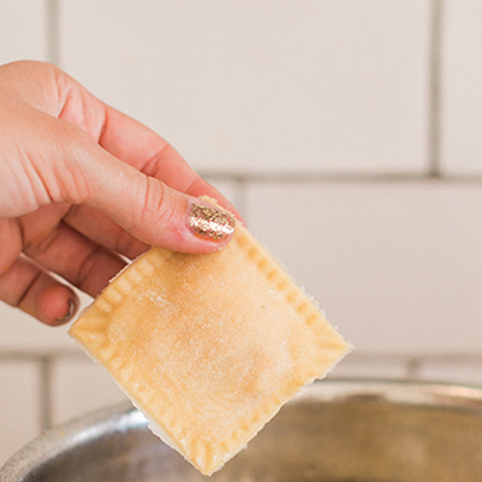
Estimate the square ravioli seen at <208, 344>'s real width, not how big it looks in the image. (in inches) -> 2.6 inches
